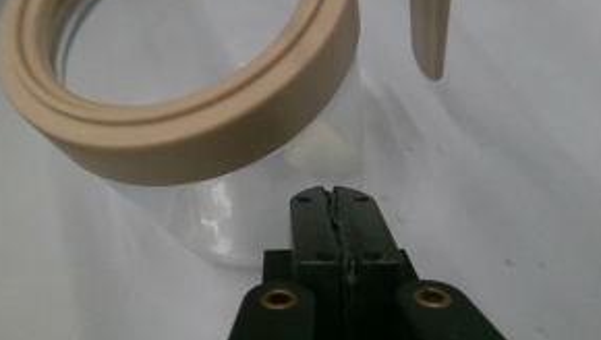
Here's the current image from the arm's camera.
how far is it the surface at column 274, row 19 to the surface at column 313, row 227 15.2 centimetres
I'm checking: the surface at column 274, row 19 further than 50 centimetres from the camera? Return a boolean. False
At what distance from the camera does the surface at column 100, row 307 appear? 16.3 centimetres
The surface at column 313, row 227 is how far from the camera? 8.9 centimetres
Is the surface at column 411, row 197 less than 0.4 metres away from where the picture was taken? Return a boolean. True
